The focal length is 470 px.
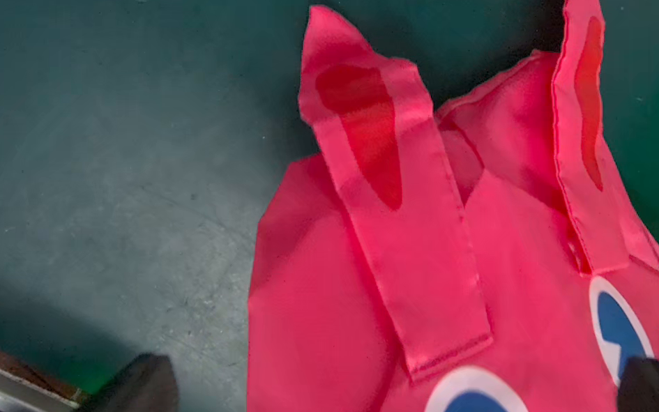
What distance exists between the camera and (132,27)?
0.773 feet

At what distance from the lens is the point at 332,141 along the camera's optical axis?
0.164m

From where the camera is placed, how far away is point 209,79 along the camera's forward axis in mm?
247

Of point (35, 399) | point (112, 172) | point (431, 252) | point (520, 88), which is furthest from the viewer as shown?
point (35, 399)

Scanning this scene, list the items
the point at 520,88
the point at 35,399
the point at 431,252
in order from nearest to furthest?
the point at 431,252 → the point at 520,88 → the point at 35,399

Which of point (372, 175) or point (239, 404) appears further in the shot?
point (239, 404)

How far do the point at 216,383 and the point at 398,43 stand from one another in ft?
0.683

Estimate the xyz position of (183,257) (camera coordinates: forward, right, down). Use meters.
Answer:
(0.273, -0.075, 0.023)

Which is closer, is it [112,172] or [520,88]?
[520,88]

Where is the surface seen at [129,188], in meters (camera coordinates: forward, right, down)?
(0.259, -0.099, -0.011)

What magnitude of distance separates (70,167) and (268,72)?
0.104m

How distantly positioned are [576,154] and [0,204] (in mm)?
279

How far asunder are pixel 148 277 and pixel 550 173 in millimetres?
213

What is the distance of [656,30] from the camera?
26.9 cm

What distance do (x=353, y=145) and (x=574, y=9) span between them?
0.163 meters

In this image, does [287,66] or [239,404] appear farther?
[239,404]

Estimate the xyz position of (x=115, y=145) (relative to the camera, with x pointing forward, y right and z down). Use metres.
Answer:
(0.252, -0.105, -0.031)

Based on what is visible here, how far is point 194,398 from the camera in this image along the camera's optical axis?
29.9 centimetres

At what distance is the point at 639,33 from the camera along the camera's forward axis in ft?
0.880

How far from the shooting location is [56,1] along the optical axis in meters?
0.229

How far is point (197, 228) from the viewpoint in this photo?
27.0 centimetres

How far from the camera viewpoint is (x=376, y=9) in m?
0.246

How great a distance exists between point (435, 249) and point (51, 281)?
206 mm
